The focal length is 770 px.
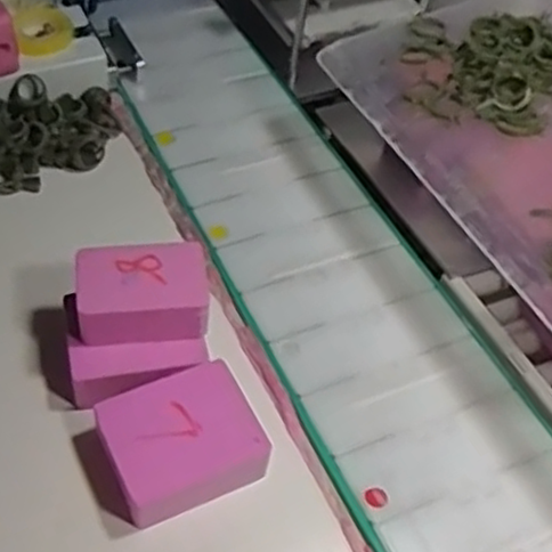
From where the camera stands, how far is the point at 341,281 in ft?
1.577

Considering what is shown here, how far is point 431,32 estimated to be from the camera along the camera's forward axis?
48.4 cm

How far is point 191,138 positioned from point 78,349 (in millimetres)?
206

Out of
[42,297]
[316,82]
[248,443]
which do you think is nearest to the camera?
[248,443]

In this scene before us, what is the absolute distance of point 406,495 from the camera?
395 mm

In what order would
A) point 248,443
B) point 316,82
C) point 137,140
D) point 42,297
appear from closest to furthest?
1. point 248,443
2. point 42,297
3. point 137,140
4. point 316,82

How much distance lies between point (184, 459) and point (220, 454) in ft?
0.059

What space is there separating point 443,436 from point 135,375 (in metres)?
0.164

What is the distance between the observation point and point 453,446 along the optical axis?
16.40 inches

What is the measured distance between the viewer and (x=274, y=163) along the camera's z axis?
0.541 m

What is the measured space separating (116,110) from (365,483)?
1.050 feet

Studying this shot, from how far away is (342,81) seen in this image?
1.534 feet

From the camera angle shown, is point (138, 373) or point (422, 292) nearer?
point (138, 373)

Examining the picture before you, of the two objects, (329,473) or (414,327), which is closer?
(329,473)

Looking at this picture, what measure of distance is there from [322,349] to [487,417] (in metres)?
0.094

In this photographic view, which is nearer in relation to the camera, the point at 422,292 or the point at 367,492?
the point at 367,492

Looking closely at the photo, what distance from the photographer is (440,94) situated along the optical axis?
45.0 centimetres

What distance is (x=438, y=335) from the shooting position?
0.465m

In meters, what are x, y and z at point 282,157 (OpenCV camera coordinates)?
(0.003, -0.082, 0.547)

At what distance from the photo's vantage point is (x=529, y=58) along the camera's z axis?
1.462 ft

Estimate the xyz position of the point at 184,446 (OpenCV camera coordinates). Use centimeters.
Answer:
(-4.5, 8.3, 37.5)

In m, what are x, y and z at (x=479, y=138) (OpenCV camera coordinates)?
(0.108, -0.074, 0.437)

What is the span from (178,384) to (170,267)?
61 mm
